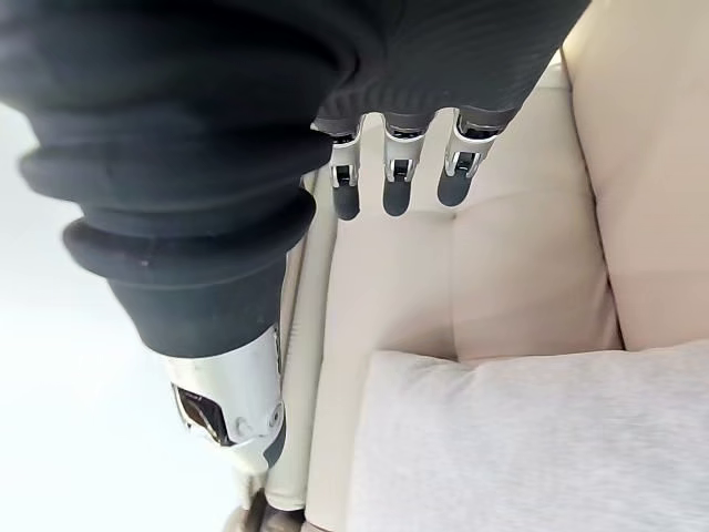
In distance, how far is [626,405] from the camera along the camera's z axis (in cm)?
24.8

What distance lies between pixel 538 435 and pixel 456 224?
286 mm

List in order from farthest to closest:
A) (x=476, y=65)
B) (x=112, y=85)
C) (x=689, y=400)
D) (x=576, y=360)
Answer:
(x=576, y=360) → (x=689, y=400) → (x=476, y=65) → (x=112, y=85)

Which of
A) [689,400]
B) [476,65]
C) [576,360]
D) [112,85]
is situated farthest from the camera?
[576,360]

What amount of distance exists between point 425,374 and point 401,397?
39 millimetres

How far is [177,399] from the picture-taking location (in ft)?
0.265

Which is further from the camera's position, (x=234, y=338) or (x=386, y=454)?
(x=386, y=454)

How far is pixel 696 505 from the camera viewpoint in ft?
0.624

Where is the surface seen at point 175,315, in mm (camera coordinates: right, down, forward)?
(-32, 7, 63)

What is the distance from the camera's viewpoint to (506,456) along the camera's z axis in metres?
0.302

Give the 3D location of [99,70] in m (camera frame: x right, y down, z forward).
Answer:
(-0.027, -0.023, 0.036)

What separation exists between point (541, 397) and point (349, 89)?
1.080 feet

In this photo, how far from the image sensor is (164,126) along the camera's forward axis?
1.65 inches

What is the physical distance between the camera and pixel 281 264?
0.232ft

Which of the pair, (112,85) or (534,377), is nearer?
(112,85)

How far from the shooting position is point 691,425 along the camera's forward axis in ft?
0.691

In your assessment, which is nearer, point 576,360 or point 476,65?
point 476,65

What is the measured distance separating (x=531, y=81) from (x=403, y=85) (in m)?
0.028

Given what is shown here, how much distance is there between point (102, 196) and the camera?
4.8 cm

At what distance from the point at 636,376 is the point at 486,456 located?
0.141m

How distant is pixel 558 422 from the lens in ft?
0.909

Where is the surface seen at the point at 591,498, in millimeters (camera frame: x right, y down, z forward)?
(174, 155, 234)

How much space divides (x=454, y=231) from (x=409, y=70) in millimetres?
441
